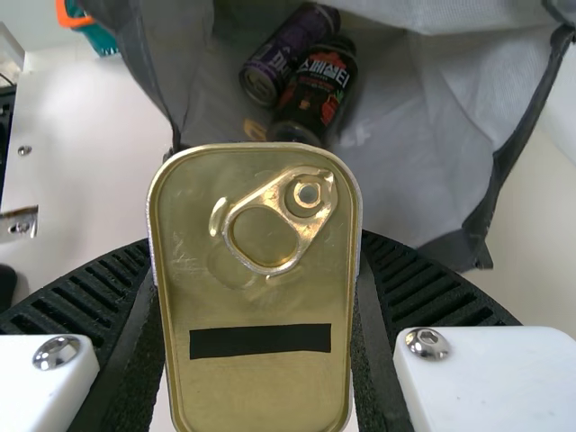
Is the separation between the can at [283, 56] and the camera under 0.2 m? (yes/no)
No
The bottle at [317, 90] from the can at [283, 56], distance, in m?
0.079 m
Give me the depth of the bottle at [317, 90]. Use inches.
13.8 in
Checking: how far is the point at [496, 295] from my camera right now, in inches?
12.1 in
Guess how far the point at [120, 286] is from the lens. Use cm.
8.7 cm
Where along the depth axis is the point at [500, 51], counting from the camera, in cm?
16.9 cm
